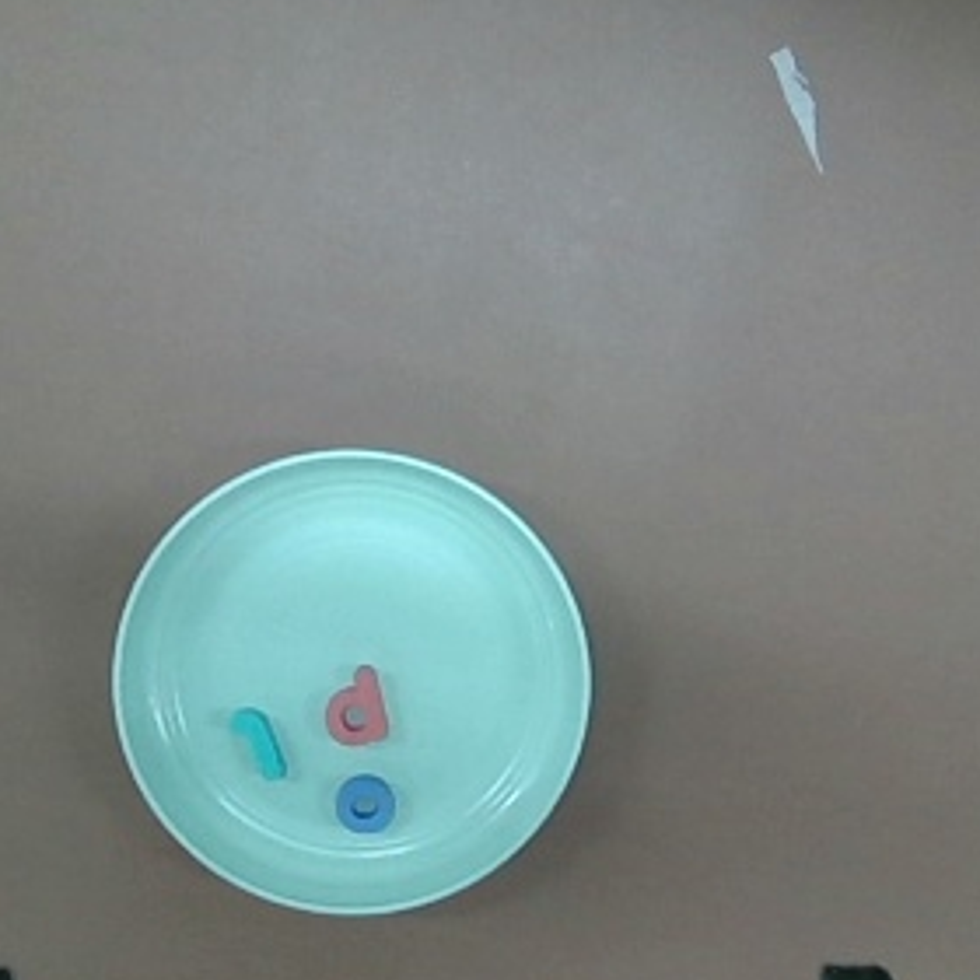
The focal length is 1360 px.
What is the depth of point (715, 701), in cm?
59.7
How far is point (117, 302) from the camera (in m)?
0.571
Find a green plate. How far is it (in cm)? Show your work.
Location: (330, 565)
Opposite edges: (117, 682), (589, 682)
Size in the image = 589 - 117 = 472 px
True size ≈ 19.7 cm
Distance from the camera = focal length * true size / size in the image = 1360 * 19.7 / 472 = 56.8 cm
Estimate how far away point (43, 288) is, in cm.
56.9
